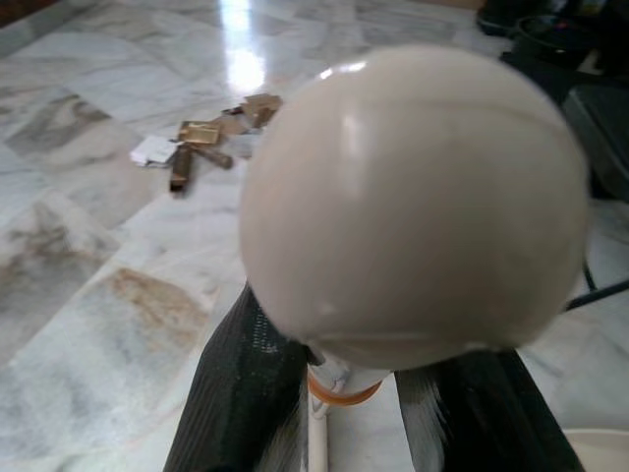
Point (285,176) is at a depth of 6.0 cm.
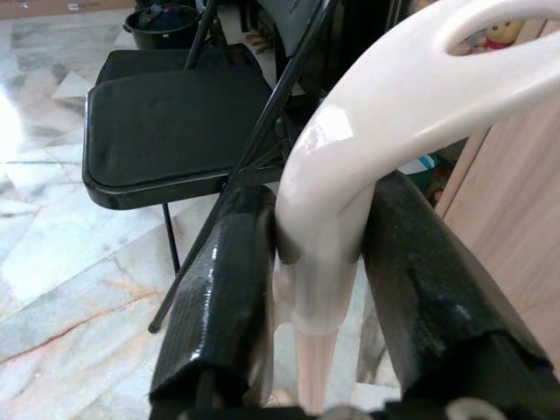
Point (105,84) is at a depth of 78.6 cm.
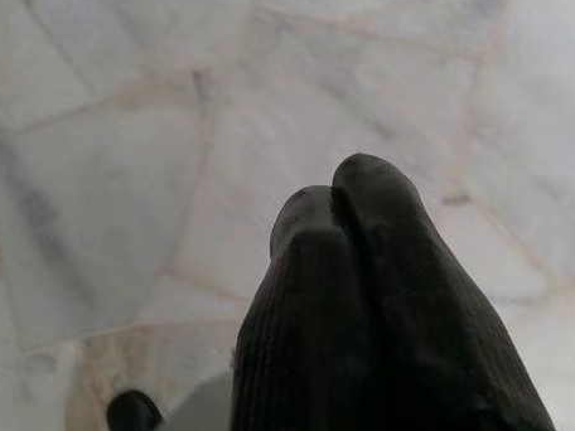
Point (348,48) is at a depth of 68.6 cm.
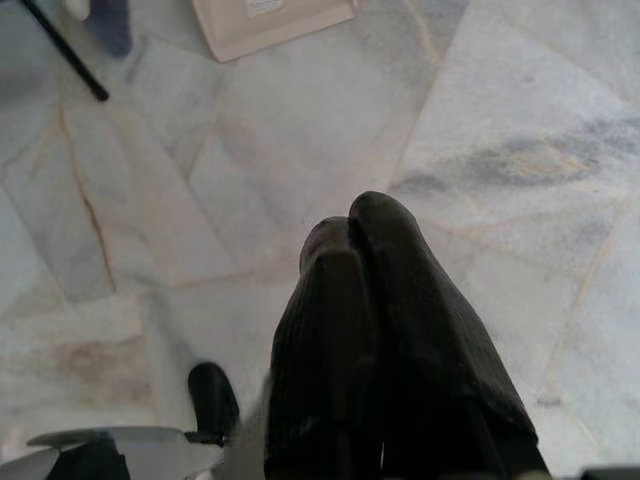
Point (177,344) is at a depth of 69.1 cm.
